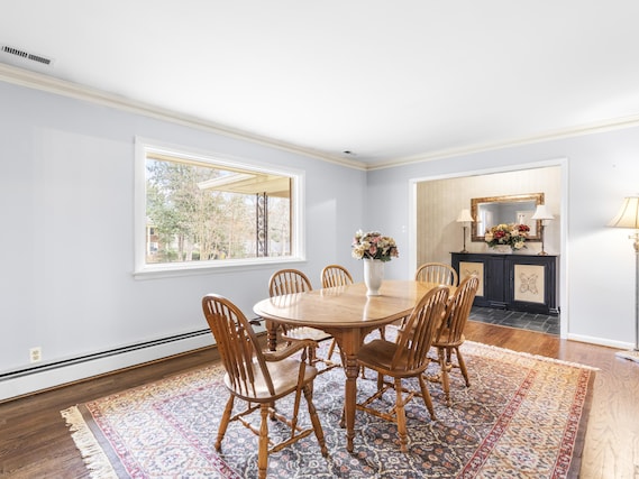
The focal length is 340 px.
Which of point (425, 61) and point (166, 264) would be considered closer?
point (425, 61)

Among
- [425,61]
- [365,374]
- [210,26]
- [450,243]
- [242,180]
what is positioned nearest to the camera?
[210,26]

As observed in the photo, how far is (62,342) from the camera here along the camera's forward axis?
268cm

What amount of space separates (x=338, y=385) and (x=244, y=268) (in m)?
1.88

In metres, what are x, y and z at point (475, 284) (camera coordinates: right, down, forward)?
(1.19, 0.34, 2.67)

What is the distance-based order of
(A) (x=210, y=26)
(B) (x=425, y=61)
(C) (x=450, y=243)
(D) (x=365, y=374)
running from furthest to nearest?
(C) (x=450, y=243), (D) (x=365, y=374), (B) (x=425, y=61), (A) (x=210, y=26)

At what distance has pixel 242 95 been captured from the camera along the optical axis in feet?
9.81

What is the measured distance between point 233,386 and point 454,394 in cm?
175

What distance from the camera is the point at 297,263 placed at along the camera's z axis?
4702mm

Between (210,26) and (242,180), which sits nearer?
(210,26)

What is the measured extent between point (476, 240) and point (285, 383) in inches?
206

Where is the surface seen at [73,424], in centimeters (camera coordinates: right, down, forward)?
(-157, 118, 212)

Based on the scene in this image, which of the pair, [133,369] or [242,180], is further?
[242,180]

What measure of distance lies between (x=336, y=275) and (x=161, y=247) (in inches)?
73.4

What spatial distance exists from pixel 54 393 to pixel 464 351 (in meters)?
3.67

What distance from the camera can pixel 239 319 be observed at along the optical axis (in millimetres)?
1523

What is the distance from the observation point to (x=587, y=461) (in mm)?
1871

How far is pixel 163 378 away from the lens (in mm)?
2838

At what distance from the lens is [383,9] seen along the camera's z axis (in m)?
1.90

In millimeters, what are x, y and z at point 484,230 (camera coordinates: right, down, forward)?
(2823, -155, 6008)

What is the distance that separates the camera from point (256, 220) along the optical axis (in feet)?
14.5

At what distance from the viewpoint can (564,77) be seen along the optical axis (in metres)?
2.76

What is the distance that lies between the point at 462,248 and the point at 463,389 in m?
3.99
